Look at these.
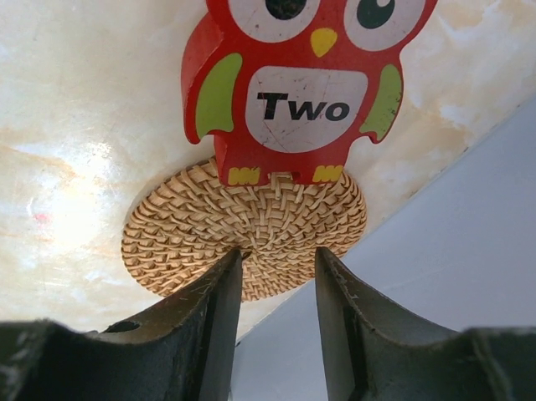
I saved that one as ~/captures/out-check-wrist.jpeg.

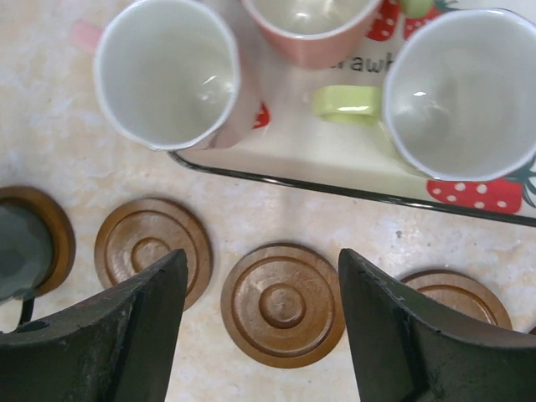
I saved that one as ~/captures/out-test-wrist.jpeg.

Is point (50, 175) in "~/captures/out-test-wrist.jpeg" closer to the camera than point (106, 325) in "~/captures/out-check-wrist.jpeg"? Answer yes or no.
No

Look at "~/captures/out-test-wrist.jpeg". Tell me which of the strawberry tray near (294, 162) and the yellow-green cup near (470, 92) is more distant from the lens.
The strawberry tray

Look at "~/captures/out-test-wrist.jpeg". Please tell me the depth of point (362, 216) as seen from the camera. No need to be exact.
30 cm

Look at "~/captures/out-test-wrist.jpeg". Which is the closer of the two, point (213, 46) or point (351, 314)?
Point (351, 314)

